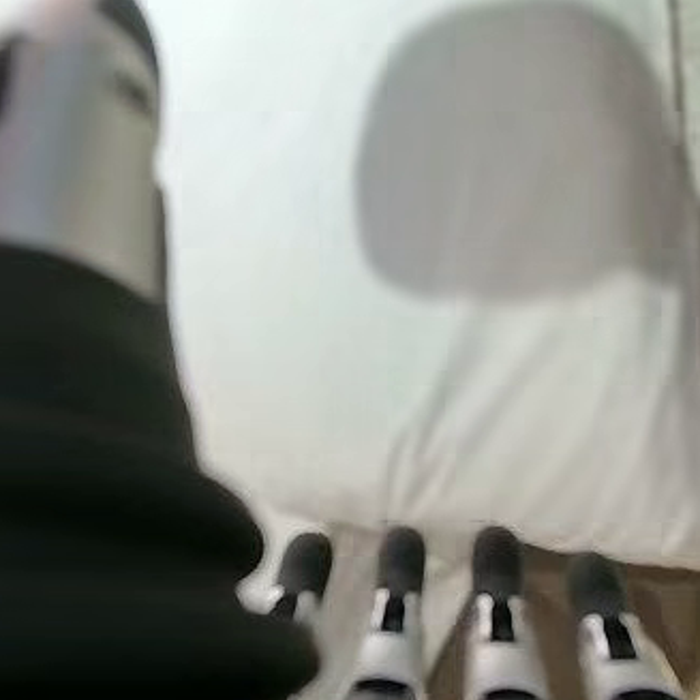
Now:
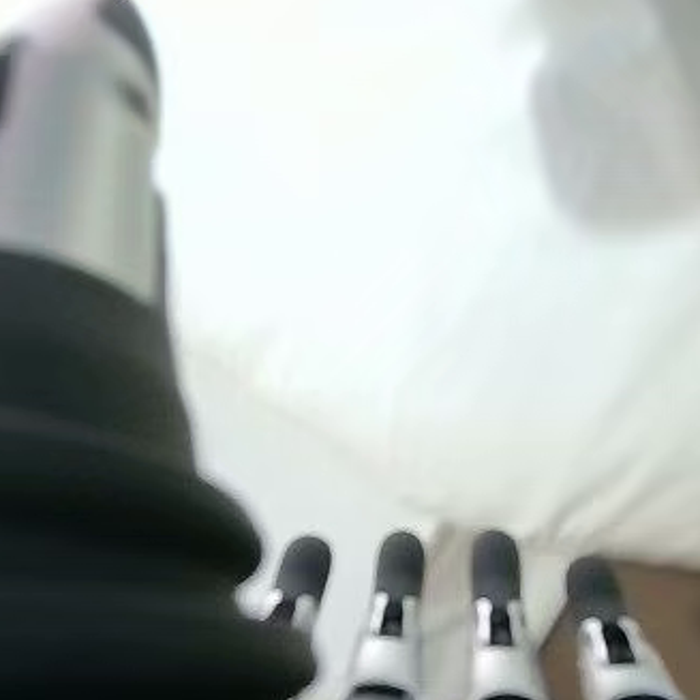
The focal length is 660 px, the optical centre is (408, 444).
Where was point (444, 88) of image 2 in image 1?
[300, 137]
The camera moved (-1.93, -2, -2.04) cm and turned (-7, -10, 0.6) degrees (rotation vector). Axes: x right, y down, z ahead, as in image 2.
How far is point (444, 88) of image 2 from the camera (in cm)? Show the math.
In image 1: (300, 137)
Lens distortion: too large to triangulate
Depth ≈ 41.5 cm
